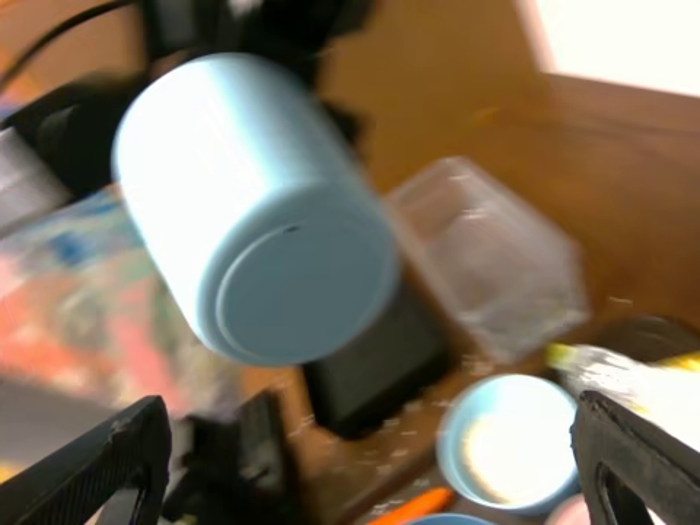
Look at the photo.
How far to the left or right of where the gripper is pointing is the light-blue cup at column 527, row 398?
Answer:
right: 0.141 meters
Give the depth of the light-blue cup at column 527, row 398 relative to the camera.
Answer:
about 0.433 meters
